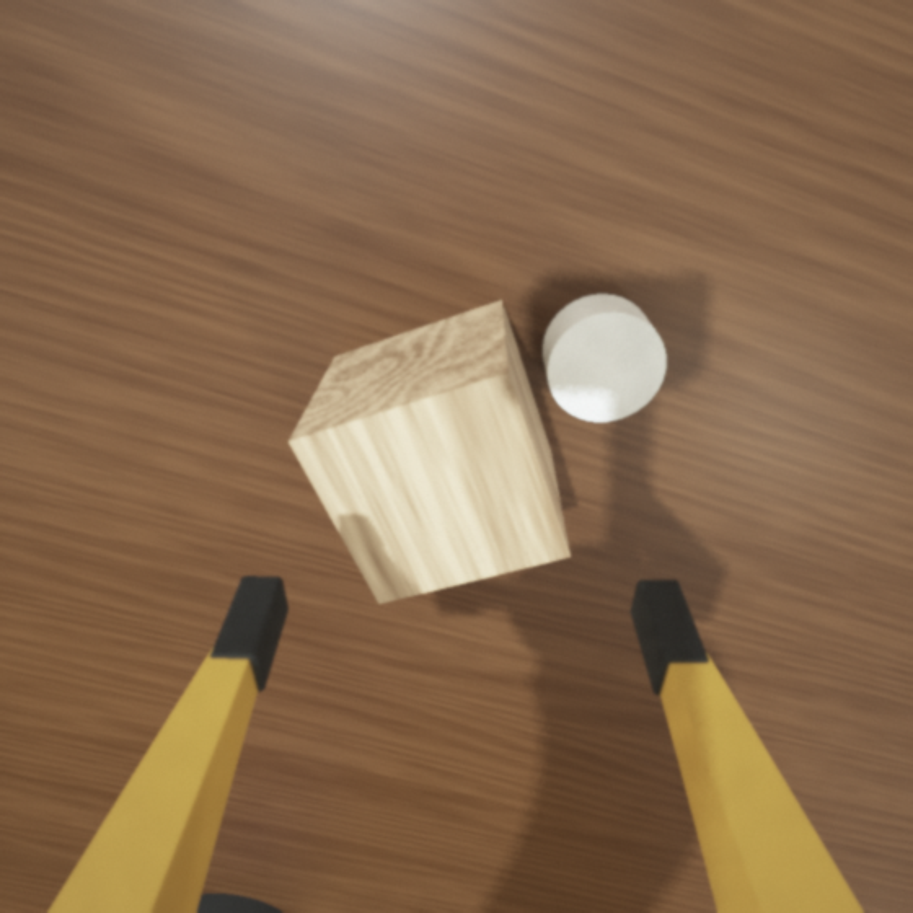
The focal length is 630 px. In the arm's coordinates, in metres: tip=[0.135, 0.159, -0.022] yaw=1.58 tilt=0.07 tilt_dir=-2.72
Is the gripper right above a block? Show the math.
Block: pixel (434, 457)
Spot straight below the gripper: (465, 476)
Offset right in the image ~ -0.008 m
Offset up in the image ~ 0.005 m
Image right, in the arm's axes = (cos(yaw), sin(yaw)) = (cos(1.58), sin(1.58)) = (-0.009, 1.000)
Image up, in the arm's axes = (-sin(yaw), cos(yaw)) = (-1.000, -0.009)
Move = offset right * image right + offset up * image up = -0.008 * (-0.009, 1.000) + 0.005 * (-1.000, -0.009) = (-0.005, -0.008) m
Goal = tip + move = (0.135, 0.159) + (-0.005, -0.008) = (0.130, 0.151) m
Distance to move = sqrt((-0.005)**2 + (-0.008)**2) = 0.009 m
Lined up (within 0.02 m)? 0.009 < 0.02, so yes
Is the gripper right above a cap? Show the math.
Cap: pixel (604, 357)
Spot straight below the gripper: (465, 476)
Offset right in the image ~ 0.042 m
Offset up in the image ~ 0.018 m
Image right, in the arm's axes = (cos(yaw), sin(yaw)) = (cos(1.58), sin(1.58)) = (-0.009, 1.000)
Image up, in the arm's axes = (-sin(yaw), cos(yaw)) = (-1.000, -0.009)
Move = offset right * image right + offset up * image up = 0.042 * (-0.009, 1.000) + 0.018 * (-1.000, -0.009) = (-0.018, 0.042) m
Goal = tip + move = (0.135, 0.159) + (-0.018, 0.042) = (0.117, 0.201) m
Distance to move = sqrt((-0.018)**2 + 0.042**2) = 0.046 m
Lined up (within 0.02 m)? 0.046 >= 0.02, so no
